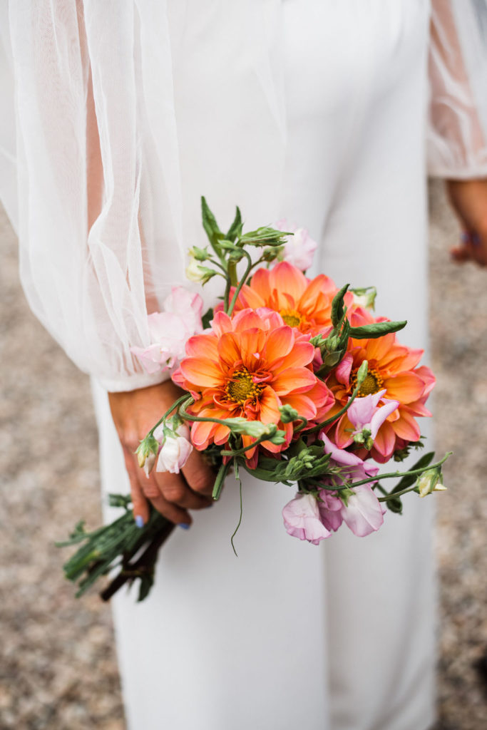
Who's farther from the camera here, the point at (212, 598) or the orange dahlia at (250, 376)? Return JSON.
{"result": "point at (212, 598)"}
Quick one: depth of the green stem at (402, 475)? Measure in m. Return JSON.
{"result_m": 0.732}
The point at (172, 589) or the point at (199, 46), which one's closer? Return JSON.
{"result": "point at (199, 46)"}
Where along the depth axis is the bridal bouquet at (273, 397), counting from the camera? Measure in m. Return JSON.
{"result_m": 0.722}
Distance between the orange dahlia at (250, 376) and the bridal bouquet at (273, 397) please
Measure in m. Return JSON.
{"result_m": 0.026}
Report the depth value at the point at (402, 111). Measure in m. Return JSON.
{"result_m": 0.987}
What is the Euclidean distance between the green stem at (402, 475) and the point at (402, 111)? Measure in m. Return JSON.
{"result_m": 0.402}
